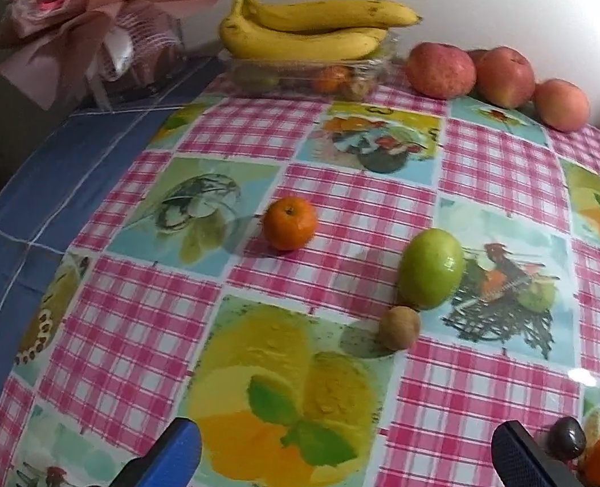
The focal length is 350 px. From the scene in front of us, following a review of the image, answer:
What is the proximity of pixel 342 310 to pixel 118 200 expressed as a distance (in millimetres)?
233

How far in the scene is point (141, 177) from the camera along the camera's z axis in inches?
12.37

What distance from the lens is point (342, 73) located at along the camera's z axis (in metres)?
0.34

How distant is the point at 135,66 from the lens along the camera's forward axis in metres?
0.40

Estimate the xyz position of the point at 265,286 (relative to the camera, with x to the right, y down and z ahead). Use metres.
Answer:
(-0.022, 0.027, 0.223)

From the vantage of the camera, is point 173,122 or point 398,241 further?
point 173,122

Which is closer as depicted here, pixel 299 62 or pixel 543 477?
pixel 543 477

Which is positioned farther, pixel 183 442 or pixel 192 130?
pixel 192 130

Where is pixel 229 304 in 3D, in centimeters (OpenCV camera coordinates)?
(-4.5, 3.8, 21.8)

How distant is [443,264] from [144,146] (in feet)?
1.06

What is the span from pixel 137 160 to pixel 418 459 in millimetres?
360

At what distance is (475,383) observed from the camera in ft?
0.56

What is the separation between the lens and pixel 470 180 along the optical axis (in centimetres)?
26.8

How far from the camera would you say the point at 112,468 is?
15.8 cm

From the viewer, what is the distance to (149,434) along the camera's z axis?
17.1 centimetres

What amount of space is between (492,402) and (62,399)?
0.927ft

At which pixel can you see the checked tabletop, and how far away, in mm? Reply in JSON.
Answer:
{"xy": [480, 390], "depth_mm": 168}

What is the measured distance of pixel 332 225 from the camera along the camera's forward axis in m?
0.25
